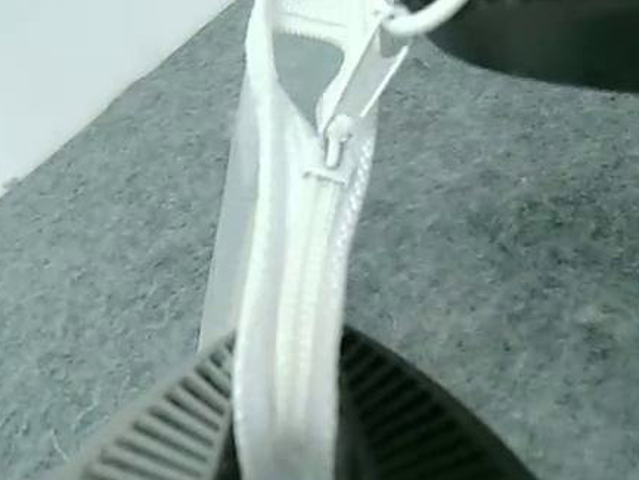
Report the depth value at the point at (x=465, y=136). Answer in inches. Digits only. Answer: 16.6
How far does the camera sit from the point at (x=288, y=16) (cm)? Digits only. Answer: 14.5
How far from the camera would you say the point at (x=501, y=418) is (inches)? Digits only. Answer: 11.4
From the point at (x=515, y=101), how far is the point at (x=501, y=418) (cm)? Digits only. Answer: 22.4
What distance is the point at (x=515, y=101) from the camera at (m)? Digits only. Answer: 0.429
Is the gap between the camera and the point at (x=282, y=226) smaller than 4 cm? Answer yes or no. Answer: no
